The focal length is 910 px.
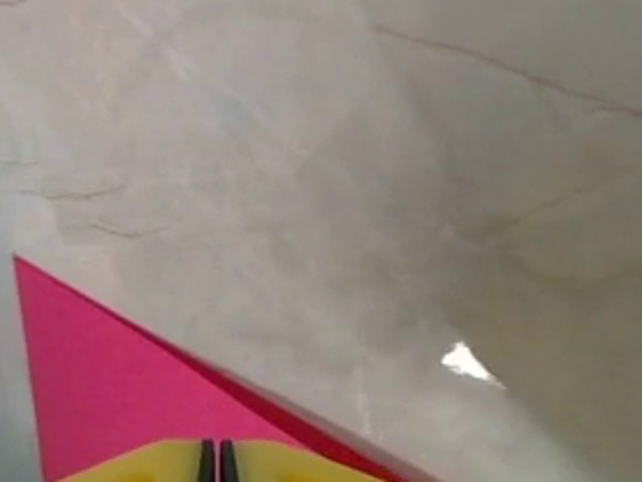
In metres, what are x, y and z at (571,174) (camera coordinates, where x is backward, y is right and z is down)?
(-0.084, 0.022, -0.006)

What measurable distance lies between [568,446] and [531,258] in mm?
20

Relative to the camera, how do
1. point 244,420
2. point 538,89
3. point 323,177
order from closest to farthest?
point 538,89, point 323,177, point 244,420

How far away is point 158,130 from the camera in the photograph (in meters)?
0.118

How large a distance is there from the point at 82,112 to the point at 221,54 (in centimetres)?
3.2

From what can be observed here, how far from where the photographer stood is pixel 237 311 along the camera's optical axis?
121 mm

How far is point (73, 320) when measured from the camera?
150 millimetres

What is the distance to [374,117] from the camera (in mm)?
95

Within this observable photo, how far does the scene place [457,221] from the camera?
3.69 inches

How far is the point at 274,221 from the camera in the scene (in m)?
0.110

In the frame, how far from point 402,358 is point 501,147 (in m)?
0.030

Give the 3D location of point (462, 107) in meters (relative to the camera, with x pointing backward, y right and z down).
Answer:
(-0.088, 0.013, -0.013)

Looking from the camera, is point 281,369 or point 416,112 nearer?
point 416,112

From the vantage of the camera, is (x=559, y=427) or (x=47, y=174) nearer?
(x=559, y=427)

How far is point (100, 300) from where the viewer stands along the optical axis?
0.468ft

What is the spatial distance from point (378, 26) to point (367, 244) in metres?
0.025

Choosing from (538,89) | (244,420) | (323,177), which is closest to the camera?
(538,89)

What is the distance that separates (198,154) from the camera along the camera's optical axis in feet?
0.377

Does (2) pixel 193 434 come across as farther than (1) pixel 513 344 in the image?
Yes

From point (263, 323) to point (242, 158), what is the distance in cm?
2.2

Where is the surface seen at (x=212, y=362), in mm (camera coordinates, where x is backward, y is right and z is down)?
(-129, -16, 17)

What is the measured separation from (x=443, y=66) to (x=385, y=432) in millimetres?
46

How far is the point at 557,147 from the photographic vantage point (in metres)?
0.084
